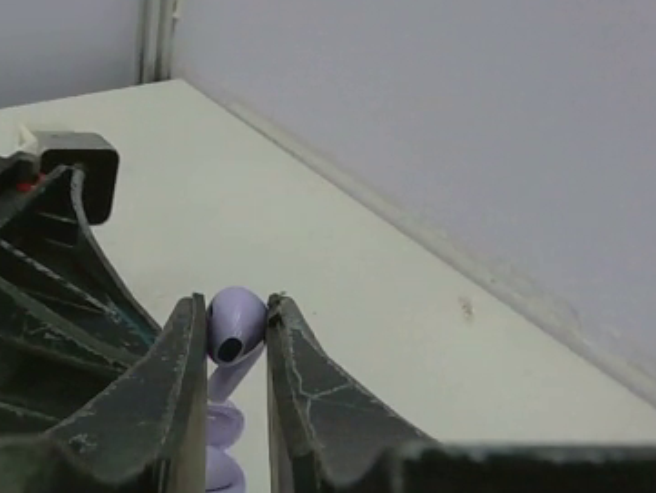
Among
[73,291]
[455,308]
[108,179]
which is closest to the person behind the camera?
[73,291]

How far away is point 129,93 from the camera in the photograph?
75.5 cm

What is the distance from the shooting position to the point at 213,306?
14.2 cm

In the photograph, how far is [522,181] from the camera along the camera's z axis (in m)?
0.549

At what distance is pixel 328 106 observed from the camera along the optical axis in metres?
0.668

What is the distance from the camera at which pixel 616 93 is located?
1.576ft

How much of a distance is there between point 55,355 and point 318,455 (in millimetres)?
161

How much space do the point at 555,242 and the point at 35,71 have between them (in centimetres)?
55.0

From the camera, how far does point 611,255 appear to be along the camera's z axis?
0.516 meters

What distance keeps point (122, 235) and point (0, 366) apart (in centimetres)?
33.2

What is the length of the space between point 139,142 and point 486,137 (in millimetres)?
325

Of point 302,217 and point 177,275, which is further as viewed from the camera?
point 302,217

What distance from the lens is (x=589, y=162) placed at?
50.7cm

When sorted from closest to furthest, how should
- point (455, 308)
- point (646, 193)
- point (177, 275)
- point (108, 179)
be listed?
point (108, 179), point (646, 193), point (177, 275), point (455, 308)

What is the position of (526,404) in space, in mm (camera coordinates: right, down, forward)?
(131, 106, 494)

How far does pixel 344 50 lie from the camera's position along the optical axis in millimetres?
633

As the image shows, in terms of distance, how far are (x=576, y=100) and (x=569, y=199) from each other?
0.231 ft

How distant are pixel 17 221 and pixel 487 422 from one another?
0.338m

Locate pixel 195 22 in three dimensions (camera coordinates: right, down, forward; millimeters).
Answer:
(-148, -249, 773)

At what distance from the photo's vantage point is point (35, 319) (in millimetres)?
203

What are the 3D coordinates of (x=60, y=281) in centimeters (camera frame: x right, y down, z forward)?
(-8.7, 1.1, 22.3)

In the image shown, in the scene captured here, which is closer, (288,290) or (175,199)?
(288,290)
